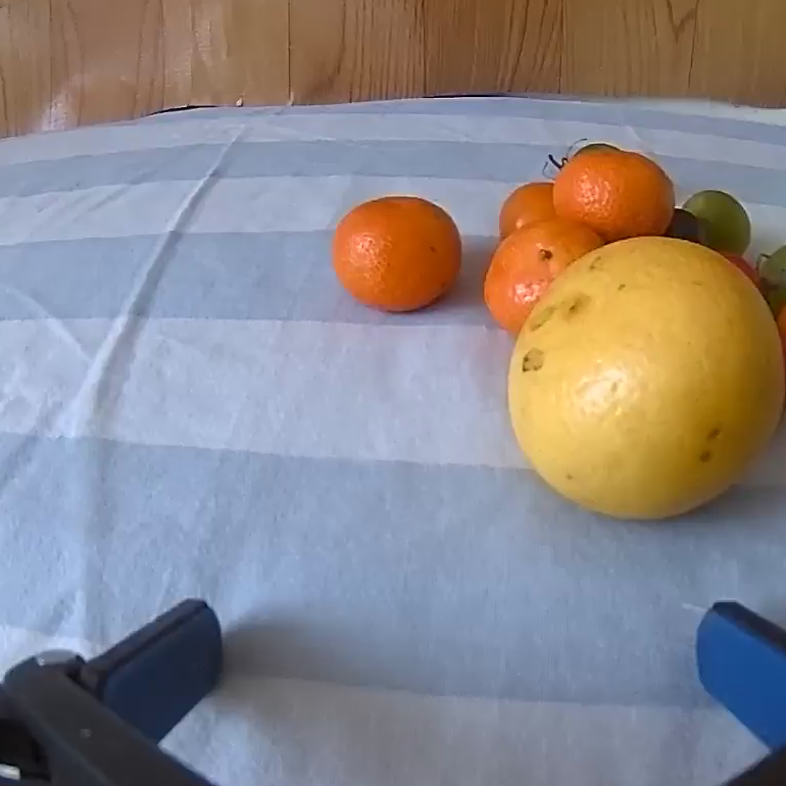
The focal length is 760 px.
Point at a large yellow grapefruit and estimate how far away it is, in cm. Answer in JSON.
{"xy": [645, 380], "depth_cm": 14.3}
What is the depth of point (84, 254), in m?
0.275
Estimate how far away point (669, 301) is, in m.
0.146
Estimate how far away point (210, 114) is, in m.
0.435
